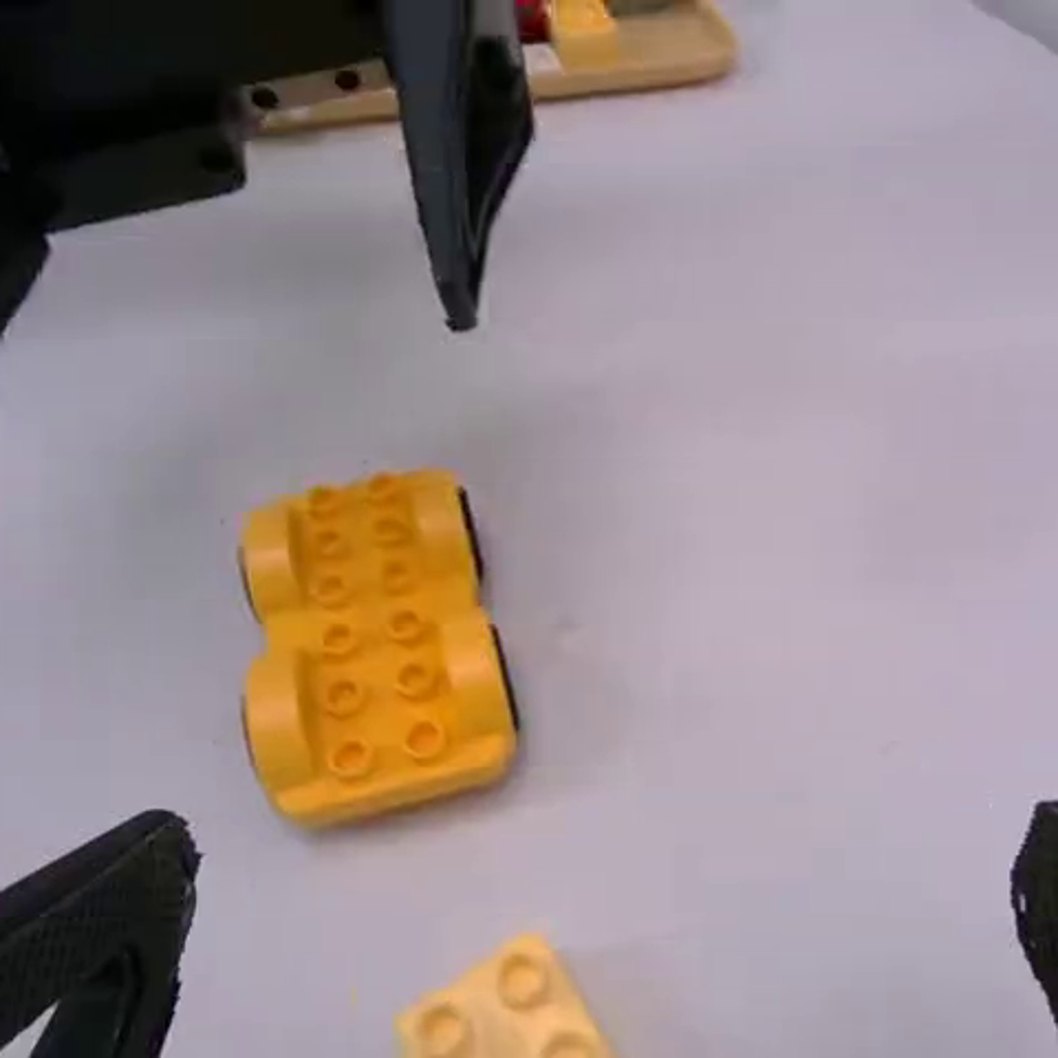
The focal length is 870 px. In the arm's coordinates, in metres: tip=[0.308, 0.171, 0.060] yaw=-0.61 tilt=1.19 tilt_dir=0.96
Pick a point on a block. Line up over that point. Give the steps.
Block: at (391, 534)
Going straight down, the gripper lands at: (610, 1031)
Gap right in the image ≈ -0.057 m
Gap up in the image ≈ 0.114 m
Image right, in the arm's axes = (cos(yaw), sin(yaw)) = (cos(-0.61), sin(-0.61)) = (0.820, -0.573)
Image up, in the arm's axes = (-sin(yaw), cos(yaw)) = (0.573, 0.820)
Move = gap right × image right + gap up × image up = -0.057 × (0.820, -0.573) + 0.114 × (0.573, 0.820) = (0.019, 0.126) m
New position = tip + move = (0.308, 0.171) + (0.019, 0.126) = (0.327, 0.297) m
Length of the move = √(0.019² + 0.126²) = 0.127 m
Lined up before moving (within 0.02 m)? 0.127 ≥ 0.02, so no
